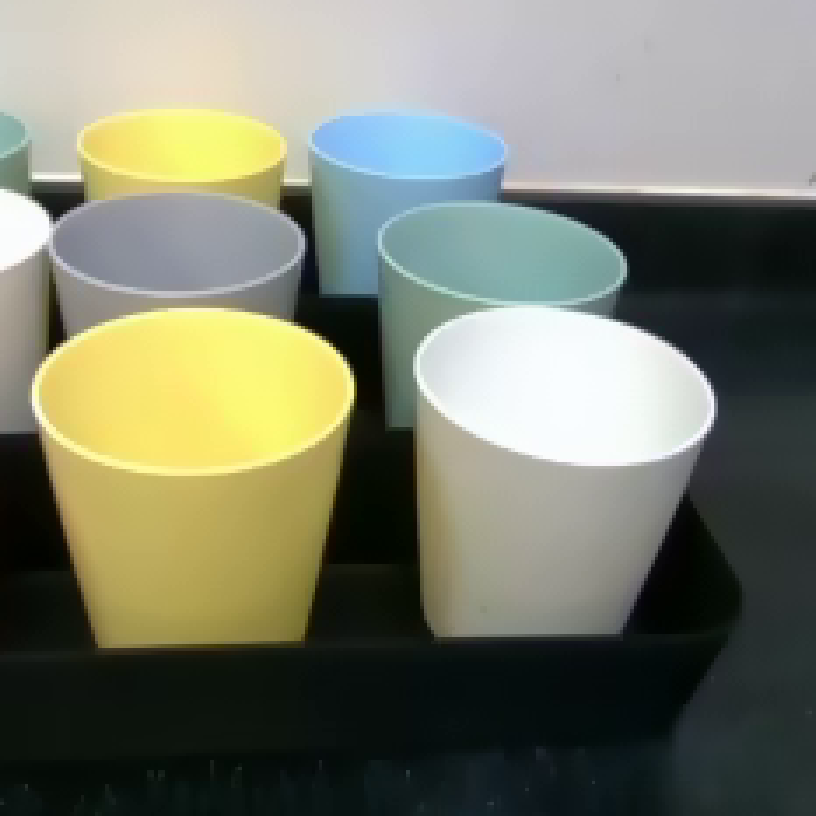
<question>Is the white cup at pixel (569, 408) too wide for the jaws at an opening of 4 cm?
Options: Yes | No</question>
<answer>Yes</answer>
<question>From this view, does the yellow cup at pixel (194, 400) appear wider than 3 cm?
Options: Yes | No</question>
<answer>Yes</answer>
<question>The white cup at pixel (569, 408) is the target. Which way does the yellow cup at pixel (194, 400) have to move in the image to reach it, right or left?
Options: right | left</question>
<answer>right</answer>
<question>Measured from the camera's view, what's the offset of the black tray at pixel (372, 688) from the white cup at pixel (569, 408) in left/right, up/down and forward/back?
Options: left: 5.4 cm; down: 6.7 cm; back: 4.4 cm | left: 5.4 cm; up: 6.7 cm; back: 4.4 cm | right: 5.4 cm; down: 6.7 cm; back: 4.4 cm | right: 5.4 cm; up: 6.7 cm; back: 4.4 cm</question>
<answer>left: 5.4 cm; down: 6.7 cm; back: 4.4 cm</answer>
<question>The yellow cup at pixel (194, 400) is the goal: which vertical direction on screen gets the black tray at pixel (372, 688) there?
Options: up | down</question>
<answer>up</answer>
